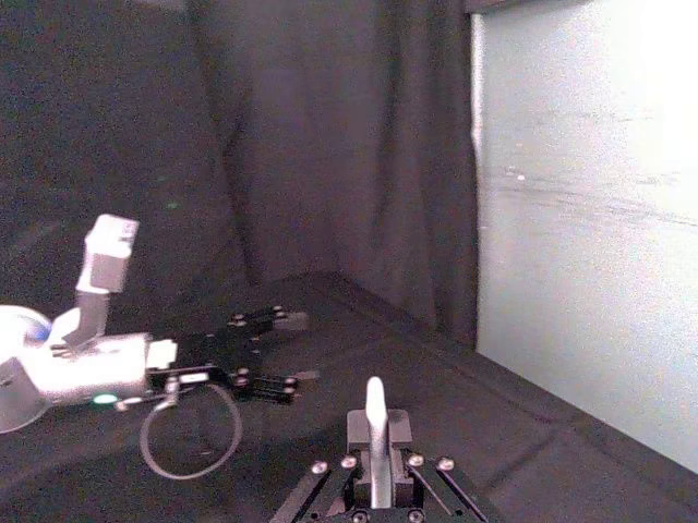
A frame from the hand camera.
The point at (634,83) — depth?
Roughly 606 mm
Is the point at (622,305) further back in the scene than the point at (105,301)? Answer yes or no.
Yes
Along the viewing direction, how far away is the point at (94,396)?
Roughly 368 mm
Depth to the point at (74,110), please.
Roughly 657 mm
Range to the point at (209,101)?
Roughly 734 mm
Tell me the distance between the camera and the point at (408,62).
Roughly 806 mm
